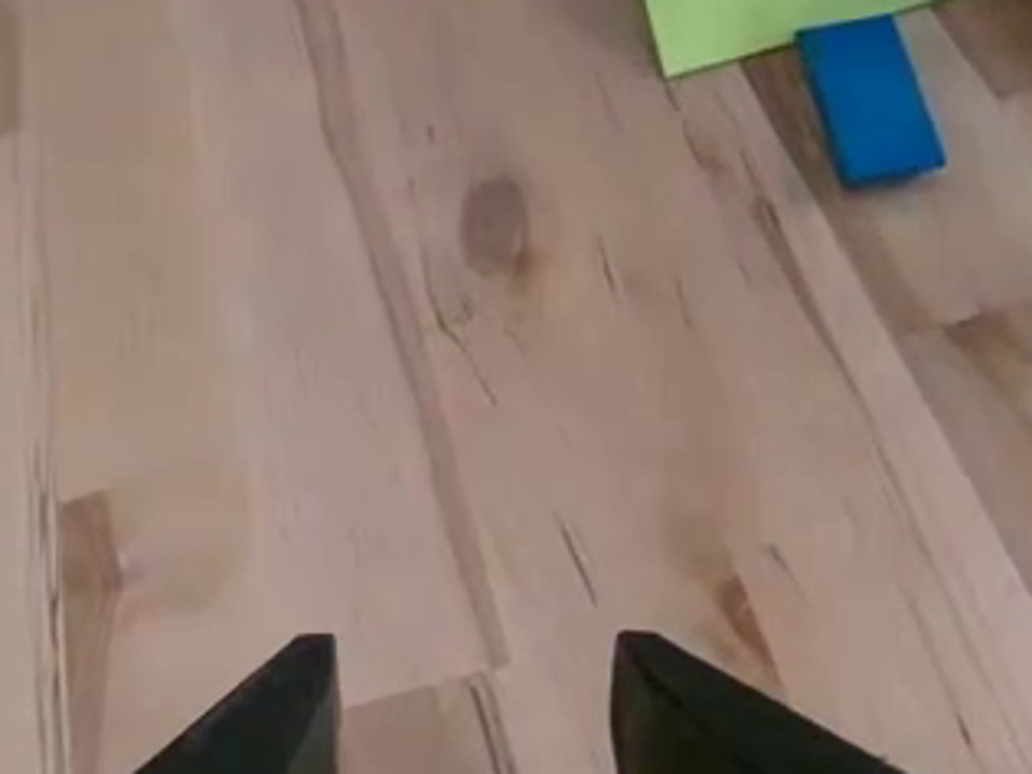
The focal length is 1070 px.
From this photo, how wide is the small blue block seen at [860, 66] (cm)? 2.2 centimeters
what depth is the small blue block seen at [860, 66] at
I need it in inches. 9.0 inches
